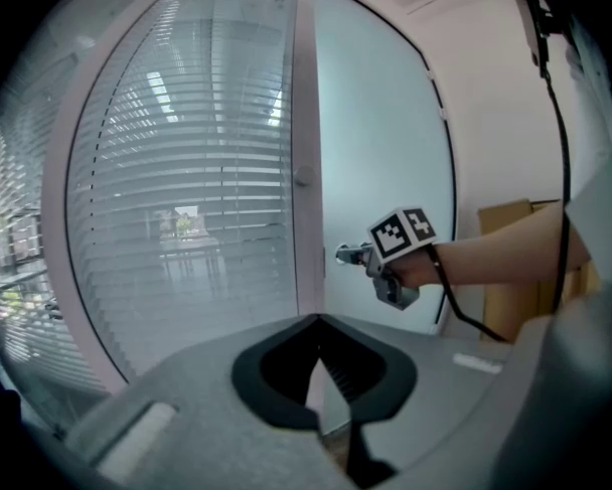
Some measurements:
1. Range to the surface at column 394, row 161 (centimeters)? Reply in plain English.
Looking through the camera, the surface at column 394, row 161 is about 36.9 cm away.
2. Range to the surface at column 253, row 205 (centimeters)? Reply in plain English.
Looking through the camera, the surface at column 253, row 205 is about 20.8 cm away.
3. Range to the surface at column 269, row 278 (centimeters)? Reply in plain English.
Looking through the camera, the surface at column 269, row 278 is about 23.5 cm away.
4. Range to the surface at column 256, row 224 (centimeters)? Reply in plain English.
Looking through the camera, the surface at column 256, row 224 is about 21.4 cm away.
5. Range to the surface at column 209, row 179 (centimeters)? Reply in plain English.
Looking through the camera, the surface at column 209, row 179 is about 17.6 cm away.
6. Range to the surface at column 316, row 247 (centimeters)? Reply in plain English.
Looking through the camera, the surface at column 316, row 247 is about 24.7 cm away.
